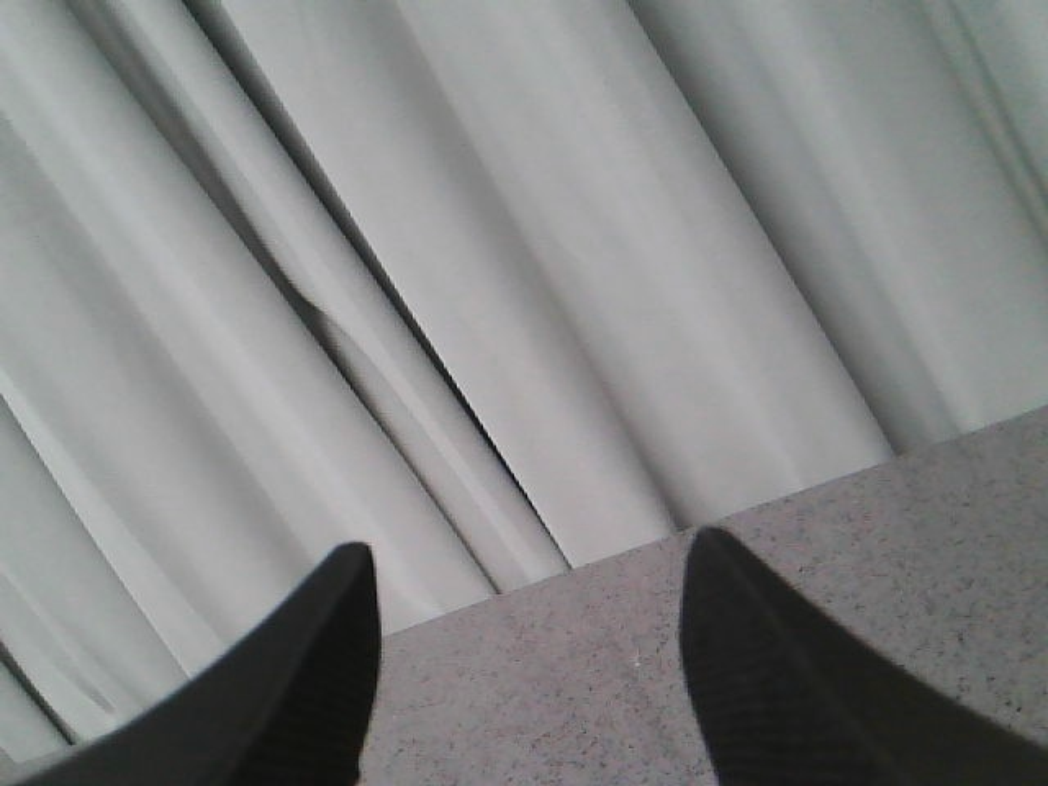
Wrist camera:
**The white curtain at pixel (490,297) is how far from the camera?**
about 58.3cm

